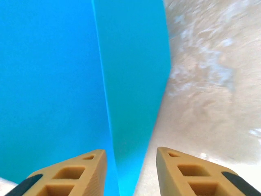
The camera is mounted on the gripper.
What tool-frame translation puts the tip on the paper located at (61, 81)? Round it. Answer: left: 6 cm, up: 2 cm, forward: 6 cm
